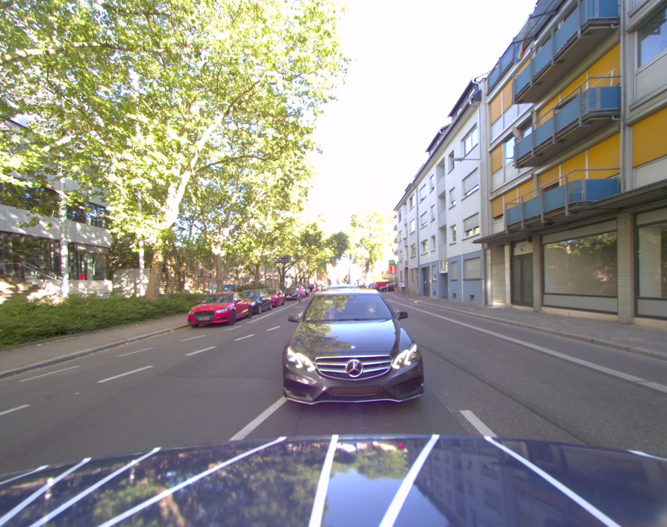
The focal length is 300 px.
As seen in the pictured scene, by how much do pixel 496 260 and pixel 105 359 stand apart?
706 inches

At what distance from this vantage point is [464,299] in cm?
2057

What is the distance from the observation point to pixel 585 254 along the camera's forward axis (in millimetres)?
12697

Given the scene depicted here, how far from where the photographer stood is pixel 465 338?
8.79m

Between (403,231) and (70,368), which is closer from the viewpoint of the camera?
(70,368)

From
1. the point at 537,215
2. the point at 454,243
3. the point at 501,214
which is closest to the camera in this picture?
the point at 537,215

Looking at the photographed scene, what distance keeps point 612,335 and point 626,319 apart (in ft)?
4.69

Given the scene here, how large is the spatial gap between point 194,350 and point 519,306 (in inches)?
561

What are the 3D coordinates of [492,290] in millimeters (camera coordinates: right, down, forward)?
(9086, 1573, 16800)

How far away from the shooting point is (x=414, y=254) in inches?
1434

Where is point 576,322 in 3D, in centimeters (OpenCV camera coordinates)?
(874, 213, 1045)

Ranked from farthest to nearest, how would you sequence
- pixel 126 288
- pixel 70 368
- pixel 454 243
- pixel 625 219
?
pixel 126 288 > pixel 454 243 > pixel 625 219 > pixel 70 368

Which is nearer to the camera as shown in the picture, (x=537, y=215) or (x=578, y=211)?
(x=578, y=211)

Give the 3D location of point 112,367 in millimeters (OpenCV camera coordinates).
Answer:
(-5095, 2404, 6721)

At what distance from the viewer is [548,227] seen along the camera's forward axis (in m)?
11.0

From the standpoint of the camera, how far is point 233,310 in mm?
12583

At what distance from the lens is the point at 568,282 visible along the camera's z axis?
41.5 feet

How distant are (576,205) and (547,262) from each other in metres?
4.28

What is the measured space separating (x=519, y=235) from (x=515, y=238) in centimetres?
99

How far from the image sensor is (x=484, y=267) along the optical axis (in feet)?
56.2

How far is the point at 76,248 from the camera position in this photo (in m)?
24.7

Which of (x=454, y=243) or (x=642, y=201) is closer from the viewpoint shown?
(x=642, y=201)

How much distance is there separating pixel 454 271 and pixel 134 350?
817 inches
